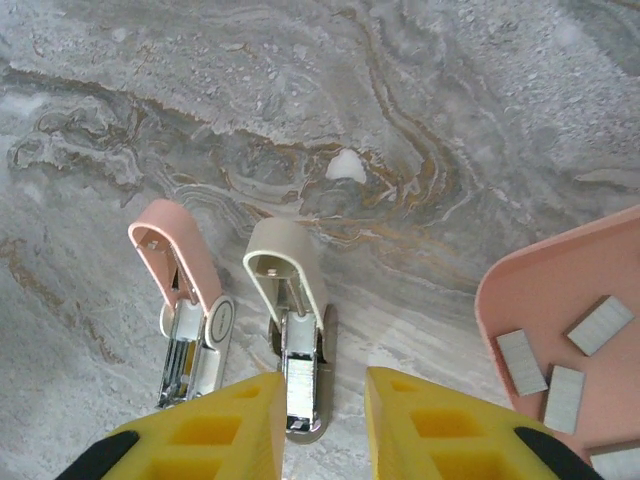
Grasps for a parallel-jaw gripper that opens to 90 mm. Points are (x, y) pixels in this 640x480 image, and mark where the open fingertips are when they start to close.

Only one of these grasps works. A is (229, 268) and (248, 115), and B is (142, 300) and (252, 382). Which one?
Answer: B

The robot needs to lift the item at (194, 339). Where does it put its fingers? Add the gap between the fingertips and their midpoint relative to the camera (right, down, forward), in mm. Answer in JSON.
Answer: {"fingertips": [[147, 304], [237, 323]], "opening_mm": 49, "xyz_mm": [-63, 35, 187]}

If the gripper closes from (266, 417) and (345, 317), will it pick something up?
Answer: No

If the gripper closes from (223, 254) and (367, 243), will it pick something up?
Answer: Yes

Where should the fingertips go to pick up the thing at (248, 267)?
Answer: [[271, 378], [300, 205]]

